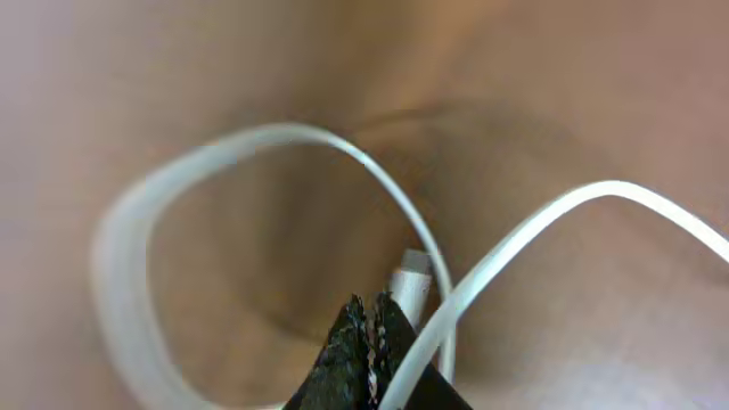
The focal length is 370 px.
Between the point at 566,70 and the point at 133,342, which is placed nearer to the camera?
the point at 566,70

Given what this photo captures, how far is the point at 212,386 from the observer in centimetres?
13.4

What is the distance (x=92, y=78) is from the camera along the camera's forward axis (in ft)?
0.550

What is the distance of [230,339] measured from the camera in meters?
0.134

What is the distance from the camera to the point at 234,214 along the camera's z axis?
14.0 cm

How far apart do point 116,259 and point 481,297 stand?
0.144 meters

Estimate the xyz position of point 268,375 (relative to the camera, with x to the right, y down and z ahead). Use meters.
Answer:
(-0.032, 0.060, 0.129)

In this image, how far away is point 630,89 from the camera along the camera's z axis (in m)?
0.109

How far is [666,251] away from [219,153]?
0.495 feet

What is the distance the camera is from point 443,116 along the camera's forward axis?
0.123 meters

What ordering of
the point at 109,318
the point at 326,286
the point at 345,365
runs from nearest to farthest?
the point at 345,365, the point at 326,286, the point at 109,318

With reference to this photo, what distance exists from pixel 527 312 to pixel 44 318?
0.636 ft

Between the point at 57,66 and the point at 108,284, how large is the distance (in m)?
0.109

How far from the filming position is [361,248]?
0.410 feet

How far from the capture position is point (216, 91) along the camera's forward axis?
0.487ft

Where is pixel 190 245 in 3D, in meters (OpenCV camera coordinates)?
(-0.066, 0.016, 0.143)

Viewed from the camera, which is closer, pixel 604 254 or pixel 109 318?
pixel 604 254

